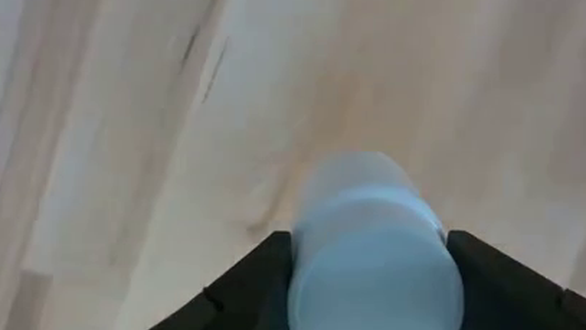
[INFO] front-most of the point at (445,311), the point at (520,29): point at (445,311)
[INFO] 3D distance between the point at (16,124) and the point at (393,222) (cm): 17.2
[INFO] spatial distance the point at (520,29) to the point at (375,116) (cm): 6.8
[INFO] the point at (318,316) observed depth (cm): 8.9
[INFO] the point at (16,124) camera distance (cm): 19.9
